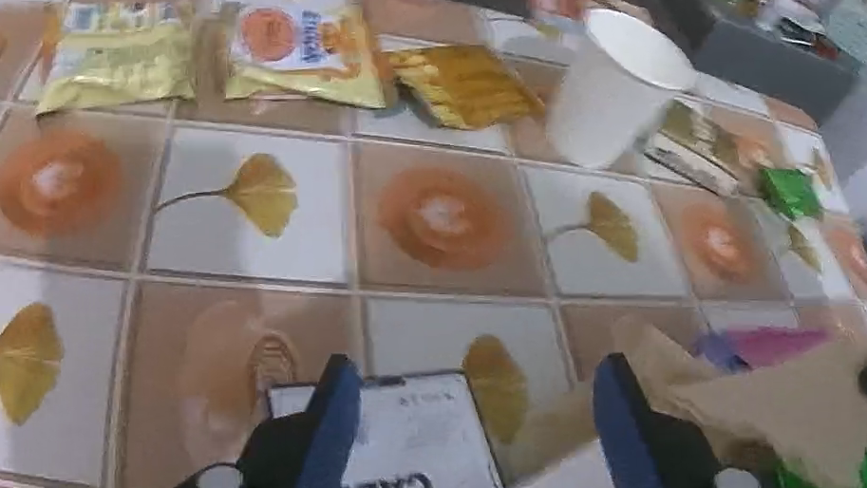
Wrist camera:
Operator: If this image were split down the middle into two tiles, which tile would lack the white paper cup, right or left?
Robot: left
Operator: Would shoving the white paper cup rightward bring it closer to the middle of the picture?
Robot: no
Operator: Should a centred tool travel away from or towards the left side of the frame to grab the patterned cloth at pixel (x=86, y=292)?
Robot: towards
